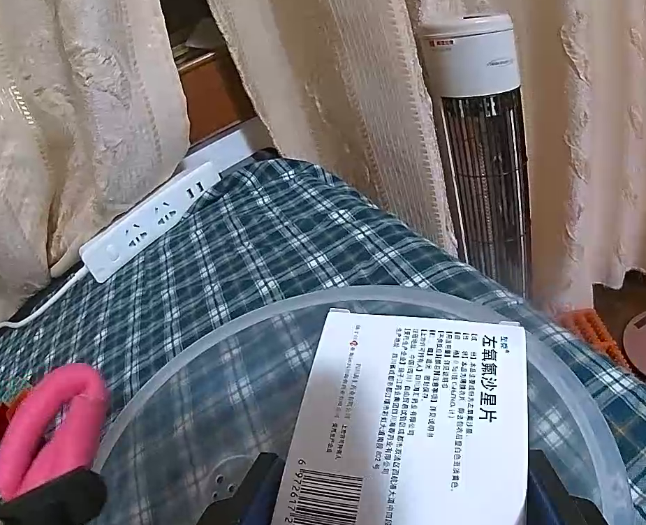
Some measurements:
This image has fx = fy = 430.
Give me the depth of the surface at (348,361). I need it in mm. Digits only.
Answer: 123
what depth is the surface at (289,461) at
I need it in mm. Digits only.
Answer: 103
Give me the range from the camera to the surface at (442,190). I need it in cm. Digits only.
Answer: 53.5
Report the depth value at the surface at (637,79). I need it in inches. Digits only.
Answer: 26.8
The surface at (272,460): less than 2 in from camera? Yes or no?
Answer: No.
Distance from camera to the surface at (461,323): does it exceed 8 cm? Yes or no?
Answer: Yes.
